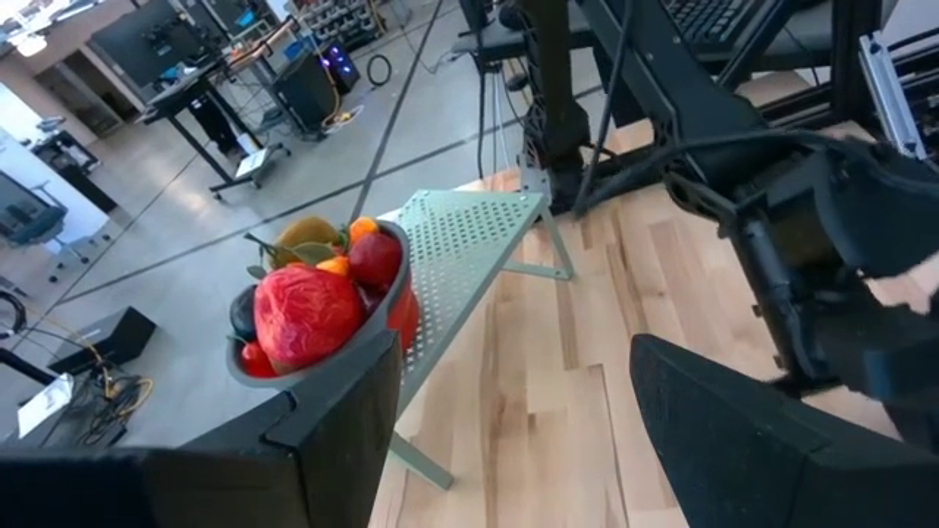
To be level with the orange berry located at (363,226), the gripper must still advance 361 millimeters.
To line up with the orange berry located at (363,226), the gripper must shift left.
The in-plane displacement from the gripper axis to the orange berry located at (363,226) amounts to 121 millimeters to the left and 67 millimeters down.
